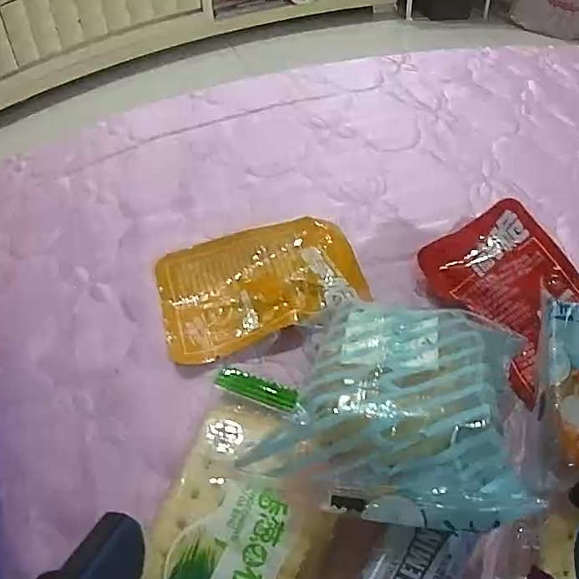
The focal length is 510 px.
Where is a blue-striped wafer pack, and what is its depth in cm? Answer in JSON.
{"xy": [398, 425], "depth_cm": 14.2}
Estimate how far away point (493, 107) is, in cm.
30.4
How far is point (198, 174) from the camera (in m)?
0.259
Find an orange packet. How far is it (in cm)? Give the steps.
Location: (257, 287)
Opposite edges: (161, 317), (354, 255)
Size in the image = sqrt((354 - 161)**2 + (317 - 255)**2) = 203 px
Real size ~ 8.9 cm
Distance = focal length * real size / size in the image = 510 * 8.9 / 203 = 22.4 cm
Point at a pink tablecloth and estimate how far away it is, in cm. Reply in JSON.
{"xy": [431, 142], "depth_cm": 27.9}
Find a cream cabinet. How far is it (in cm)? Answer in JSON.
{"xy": [57, 25], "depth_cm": 92.7}
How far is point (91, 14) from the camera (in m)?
0.953
